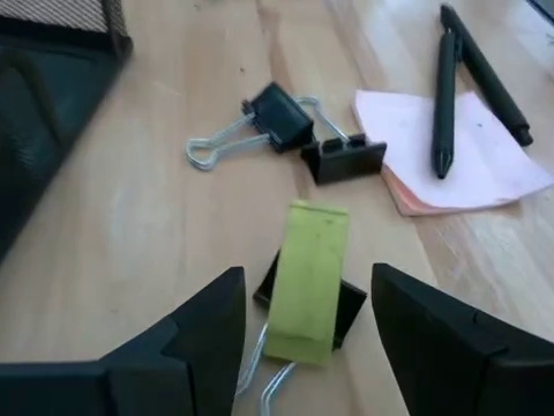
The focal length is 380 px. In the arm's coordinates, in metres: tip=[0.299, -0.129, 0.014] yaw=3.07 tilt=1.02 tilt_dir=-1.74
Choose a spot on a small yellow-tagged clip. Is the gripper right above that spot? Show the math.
Small yellow-tagged clip: at (305, 283)
Spot straight below the gripper: (304, 279)
Error right in the picture ≈ 0.000 m
Error up in the picture ≈ -0.001 m
Picture right, in the arm's axes = (cos(yaw), sin(yaw)) = (cos(3.07), sin(3.07)) = (-0.997, 0.072)
Picture up, in the arm's axes = (-sin(yaw), cos(yaw)) = (-0.072, -0.997)
Move = error right × picture right + error up × picture up = 0.000 × (-0.997, 0.072) + (-0.001) × (-0.072, -0.997) = (0.000, 0.001) m
Goal = tip + move = (0.299, -0.129) + (0.000, 0.001) = (0.299, -0.128) m
Length of the move = √(0.000² + 0.001²) = 0.001 m
Lined up (within 0.02 m)? 0.001 < 0.02, so yes
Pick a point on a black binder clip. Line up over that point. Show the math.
Black binder clip: at (274, 116)
Spot straight below the gripper: (304, 279)
Error right in the picture ≈ -0.007 m
Error up in the picture ≈ 0.085 m
Picture right, in the arm's axes = (cos(yaw), sin(yaw)) = (cos(3.07), sin(3.07)) = (-0.997, 0.072)
Picture up, in the arm's axes = (-sin(yaw), cos(yaw)) = (-0.072, -0.997)
Move = error right × picture right + error up × picture up = -0.007 × (-0.997, 0.072) + 0.085 × (-0.072, -0.997) = (0.001, -0.085) m
Goal = tip + move = (0.299, -0.129) + (0.001, -0.085) = (0.300, -0.214) m
Length of the move = √(0.001² + (-0.085)²) = 0.085 m
Lined up before the move (within 0.02 m)? 0.085 ≥ 0.02, so no
